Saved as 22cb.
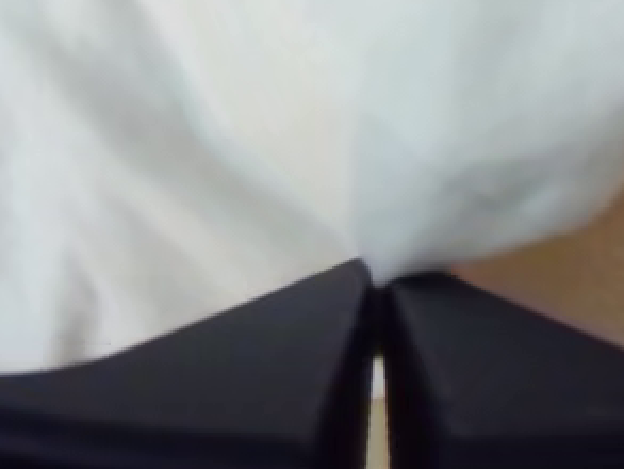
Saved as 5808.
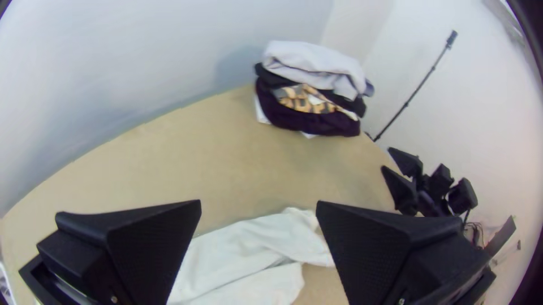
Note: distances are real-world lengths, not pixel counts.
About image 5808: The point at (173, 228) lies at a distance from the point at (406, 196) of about 349 mm.
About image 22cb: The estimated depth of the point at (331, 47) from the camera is 109 mm.
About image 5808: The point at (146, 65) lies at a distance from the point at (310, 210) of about 552 mm.
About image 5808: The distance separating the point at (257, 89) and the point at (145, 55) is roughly 331 mm.
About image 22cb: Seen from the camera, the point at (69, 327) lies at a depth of 157 mm.
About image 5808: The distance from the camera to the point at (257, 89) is 532 mm.
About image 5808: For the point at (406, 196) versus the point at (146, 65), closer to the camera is the point at (406, 196).
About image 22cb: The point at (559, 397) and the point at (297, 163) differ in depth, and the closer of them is the point at (559, 397).
